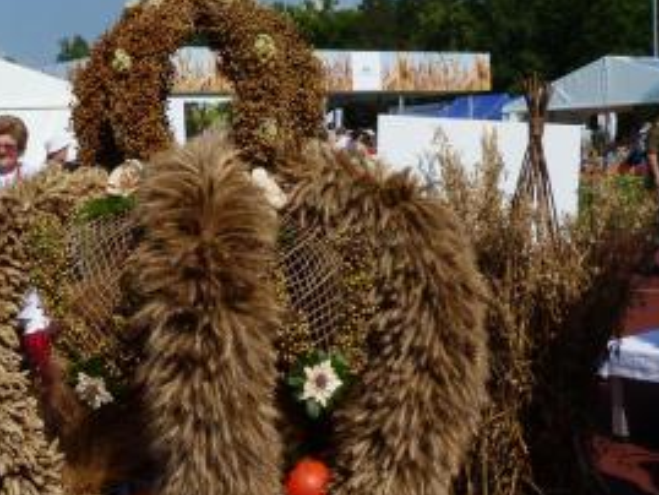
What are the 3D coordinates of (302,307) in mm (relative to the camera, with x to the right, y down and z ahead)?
(-71, 155, 2919)

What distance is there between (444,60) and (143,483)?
4057 centimetres

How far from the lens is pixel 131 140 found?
3.20 meters

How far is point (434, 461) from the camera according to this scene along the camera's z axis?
2.86 m

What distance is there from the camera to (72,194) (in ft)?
9.66

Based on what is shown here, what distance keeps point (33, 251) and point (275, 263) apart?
0.65 metres

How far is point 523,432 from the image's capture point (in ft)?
12.9

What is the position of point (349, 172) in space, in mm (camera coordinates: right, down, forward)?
(47, -188, 2860)

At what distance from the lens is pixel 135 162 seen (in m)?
3.08

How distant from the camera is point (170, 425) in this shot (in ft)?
8.38

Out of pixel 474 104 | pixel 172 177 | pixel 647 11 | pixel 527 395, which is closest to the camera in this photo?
pixel 172 177

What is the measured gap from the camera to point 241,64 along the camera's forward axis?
3193 mm

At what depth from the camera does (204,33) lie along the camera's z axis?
10.7 feet

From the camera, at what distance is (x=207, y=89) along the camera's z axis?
11.5 feet

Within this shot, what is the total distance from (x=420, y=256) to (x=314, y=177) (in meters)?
0.34

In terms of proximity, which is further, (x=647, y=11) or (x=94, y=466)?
(x=647, y=11)

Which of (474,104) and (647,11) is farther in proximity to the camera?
(647,11)

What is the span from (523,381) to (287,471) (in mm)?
1101

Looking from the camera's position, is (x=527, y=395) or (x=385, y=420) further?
(x=527, y=395)

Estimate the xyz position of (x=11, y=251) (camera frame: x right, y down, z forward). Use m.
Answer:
(-0.84, 0.01, 2.90)

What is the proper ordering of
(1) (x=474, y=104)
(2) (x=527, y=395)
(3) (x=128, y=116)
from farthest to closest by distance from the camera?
(1) (x=474, y=104) → (2) (x=527, y=395) → (3) (x=128, y=116)

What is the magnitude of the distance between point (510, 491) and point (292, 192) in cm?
157

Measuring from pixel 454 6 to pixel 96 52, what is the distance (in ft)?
237
